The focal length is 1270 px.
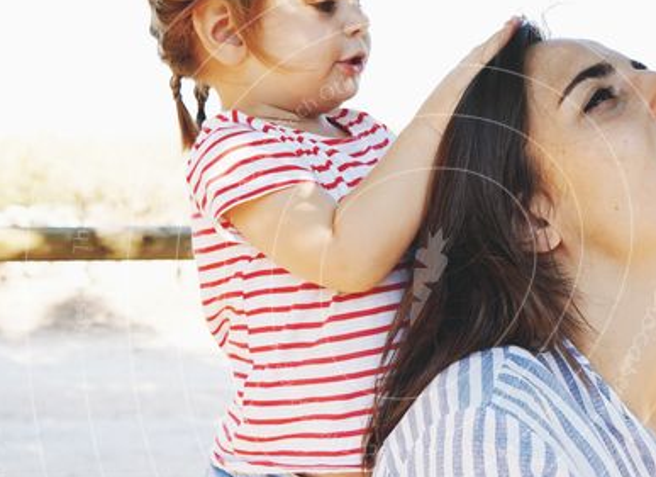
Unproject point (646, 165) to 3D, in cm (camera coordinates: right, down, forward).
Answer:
(22, -5, 87)

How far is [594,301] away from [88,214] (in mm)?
4365

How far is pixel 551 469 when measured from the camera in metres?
0.76

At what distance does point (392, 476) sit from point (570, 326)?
0.56 feet

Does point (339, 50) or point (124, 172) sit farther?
point (124, 172)

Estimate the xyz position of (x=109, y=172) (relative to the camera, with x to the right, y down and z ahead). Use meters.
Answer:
(-0.81, -0.24, 4.82)

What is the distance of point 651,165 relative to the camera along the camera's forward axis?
34.3 inches

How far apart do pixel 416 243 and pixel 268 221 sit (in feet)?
0.35

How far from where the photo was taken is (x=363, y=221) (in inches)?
34.1

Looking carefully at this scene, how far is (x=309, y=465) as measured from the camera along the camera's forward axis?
942mm

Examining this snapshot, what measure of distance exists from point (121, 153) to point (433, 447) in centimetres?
430

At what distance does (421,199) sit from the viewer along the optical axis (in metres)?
0.87

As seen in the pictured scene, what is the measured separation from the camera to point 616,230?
87 centimetres

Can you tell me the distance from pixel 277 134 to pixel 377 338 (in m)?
0.17

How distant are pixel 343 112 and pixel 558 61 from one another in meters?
0.23

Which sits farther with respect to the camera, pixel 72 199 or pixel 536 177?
pixel 72 199

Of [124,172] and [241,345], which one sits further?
[124,172]

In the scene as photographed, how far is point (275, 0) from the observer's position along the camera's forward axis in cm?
102

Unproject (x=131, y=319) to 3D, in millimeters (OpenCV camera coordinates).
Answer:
(-878, 367, 5770)

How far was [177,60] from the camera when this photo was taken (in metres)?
1.10

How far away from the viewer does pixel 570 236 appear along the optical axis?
0.89 meters
